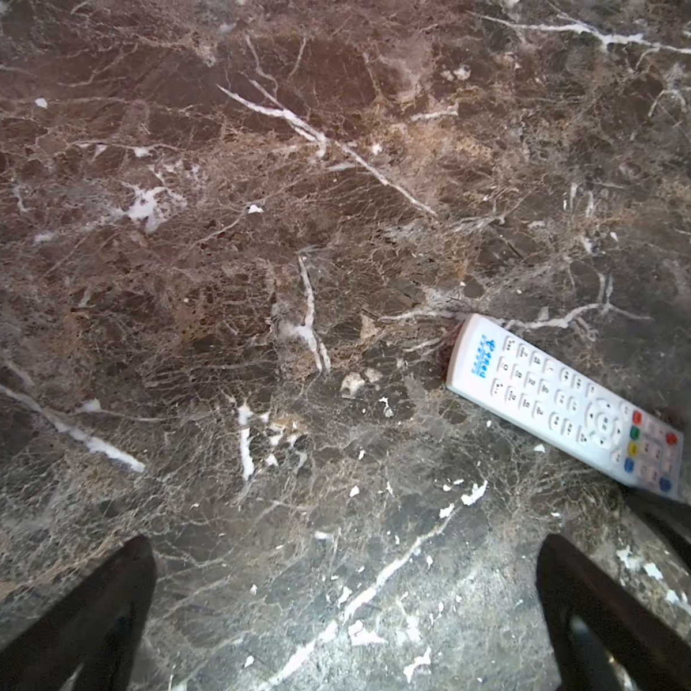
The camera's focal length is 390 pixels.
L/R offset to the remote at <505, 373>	right: 4 inches
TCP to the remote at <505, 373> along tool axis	6 inches
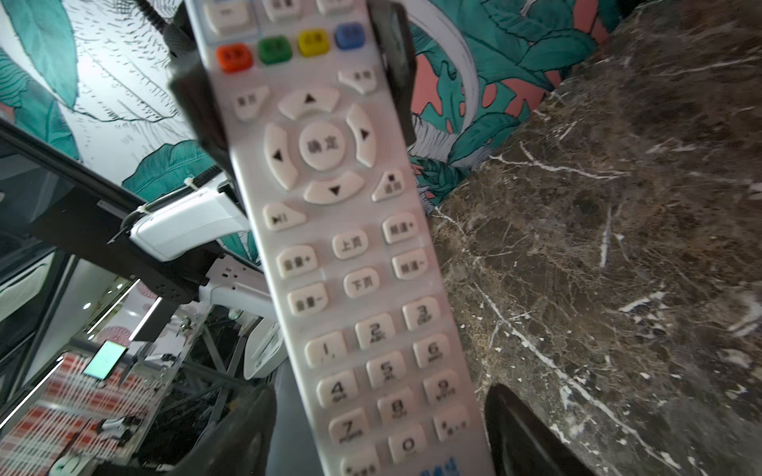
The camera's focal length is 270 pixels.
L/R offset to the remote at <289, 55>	left: 1 inch
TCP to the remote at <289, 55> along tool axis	1 inch
